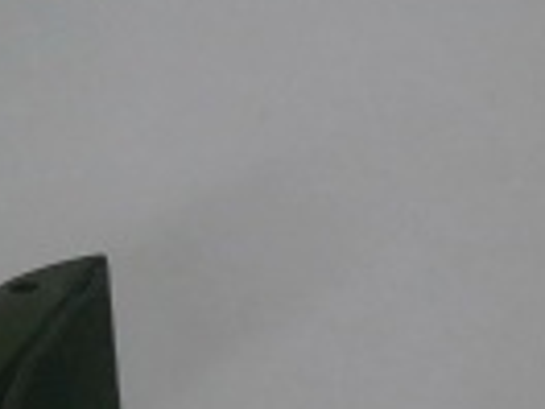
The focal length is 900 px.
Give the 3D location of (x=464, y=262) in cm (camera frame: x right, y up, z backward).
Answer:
(4.8, -1.5, -22.0)

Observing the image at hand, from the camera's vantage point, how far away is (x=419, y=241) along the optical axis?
0.22 meters

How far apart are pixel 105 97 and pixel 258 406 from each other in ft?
0.27

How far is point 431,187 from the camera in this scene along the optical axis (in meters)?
0.23

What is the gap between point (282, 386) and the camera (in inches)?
7.50

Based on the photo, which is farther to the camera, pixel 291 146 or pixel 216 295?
pixel 291 146

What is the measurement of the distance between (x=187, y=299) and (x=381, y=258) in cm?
4.9

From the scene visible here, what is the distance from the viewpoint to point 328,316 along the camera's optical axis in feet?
0.66

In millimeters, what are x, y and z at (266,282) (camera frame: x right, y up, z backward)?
(-1, -18, -202)

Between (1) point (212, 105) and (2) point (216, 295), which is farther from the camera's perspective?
(1) point (212, 105)

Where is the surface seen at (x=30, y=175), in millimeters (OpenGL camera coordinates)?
(-52, 6, -199)

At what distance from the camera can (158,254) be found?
0.20 metres

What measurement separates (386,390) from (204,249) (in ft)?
0.17

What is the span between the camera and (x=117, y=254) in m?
0.20

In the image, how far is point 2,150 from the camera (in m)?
0.20

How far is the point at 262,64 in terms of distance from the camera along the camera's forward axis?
0.23 meters

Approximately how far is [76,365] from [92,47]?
14.3 cm

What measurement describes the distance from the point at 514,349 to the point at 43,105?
124 millimetres

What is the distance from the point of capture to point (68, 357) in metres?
0.09

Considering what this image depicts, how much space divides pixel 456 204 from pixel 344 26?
58mm
